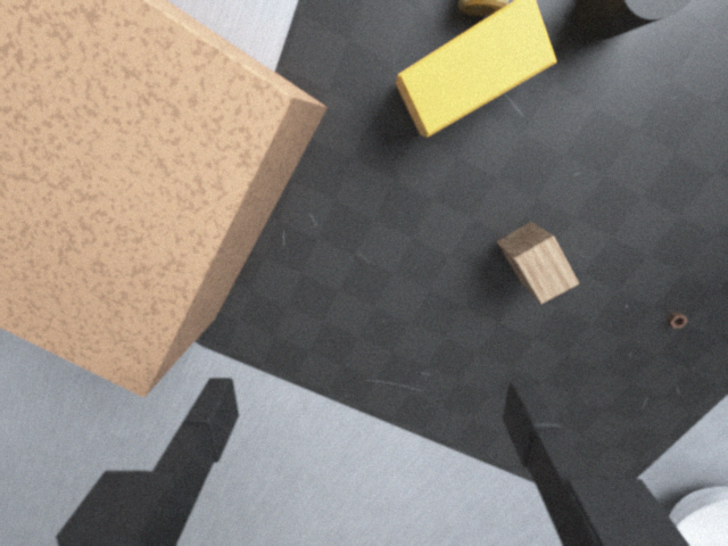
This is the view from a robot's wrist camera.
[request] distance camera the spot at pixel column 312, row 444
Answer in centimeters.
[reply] 33.2 cm
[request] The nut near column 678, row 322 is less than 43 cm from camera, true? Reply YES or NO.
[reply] YES
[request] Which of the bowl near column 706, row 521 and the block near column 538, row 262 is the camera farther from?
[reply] the bowl
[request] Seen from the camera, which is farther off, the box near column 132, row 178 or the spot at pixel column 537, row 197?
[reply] the spot at pixel column 537, row 197
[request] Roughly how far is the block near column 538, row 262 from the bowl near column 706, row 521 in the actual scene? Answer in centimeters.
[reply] 33.2 cm
